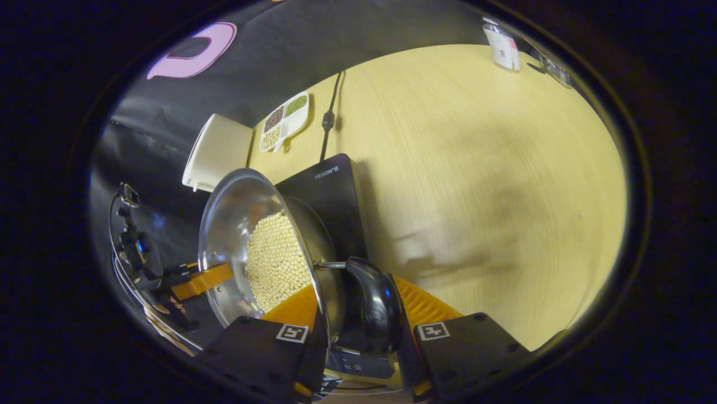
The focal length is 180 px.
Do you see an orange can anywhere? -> Nope.
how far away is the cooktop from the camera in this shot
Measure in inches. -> 8.0 inches.
